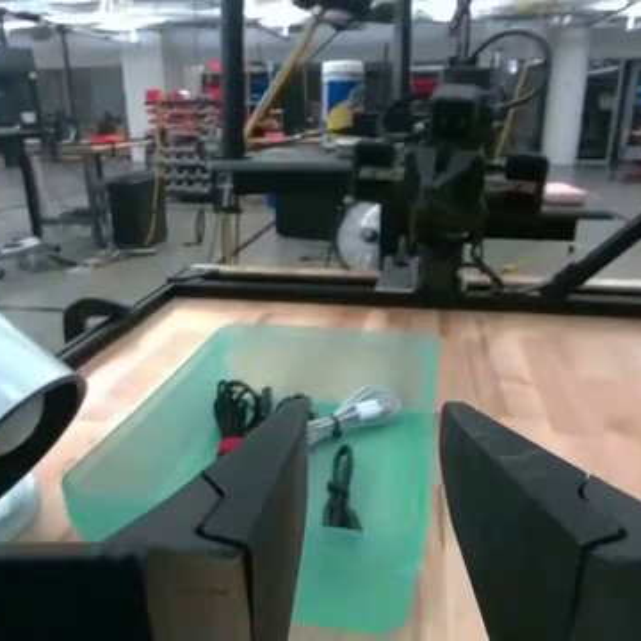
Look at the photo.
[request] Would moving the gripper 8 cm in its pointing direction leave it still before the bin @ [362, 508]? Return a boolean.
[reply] true
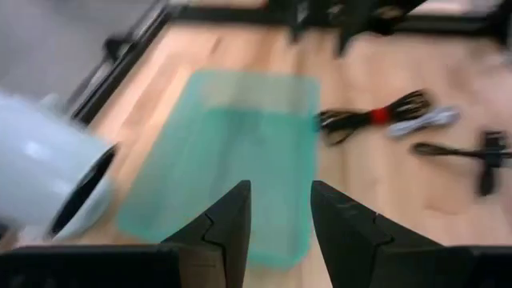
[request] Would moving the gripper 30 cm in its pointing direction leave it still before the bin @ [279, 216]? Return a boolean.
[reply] false
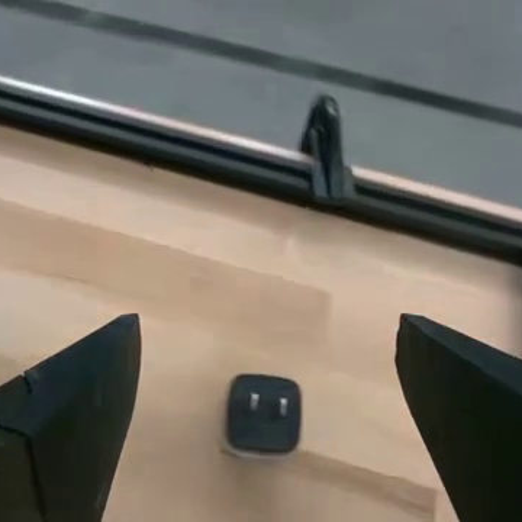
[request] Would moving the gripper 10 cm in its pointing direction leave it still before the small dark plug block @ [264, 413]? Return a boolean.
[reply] false
